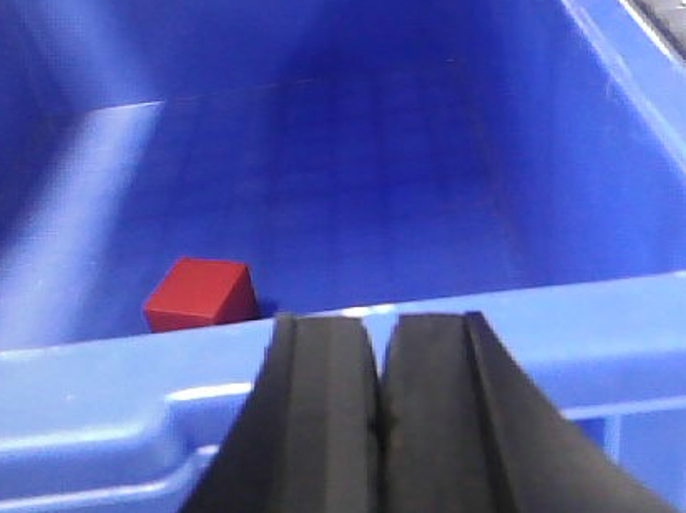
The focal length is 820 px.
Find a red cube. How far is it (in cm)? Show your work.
Position in the image: (201, 291)
Opposite edges: (150, 298), (252, 284)
Size in pixels = sqrt((252 - 150)^2 + (298 - 284)^2) = 103 px
Actual size ≈ 4.5 cm
Depth = focal length * actual size / size in pixels = 820 * 4.5 / 103 = 35.8 cm
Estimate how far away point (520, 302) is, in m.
0.15
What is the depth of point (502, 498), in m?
0.07
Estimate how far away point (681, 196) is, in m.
0.18
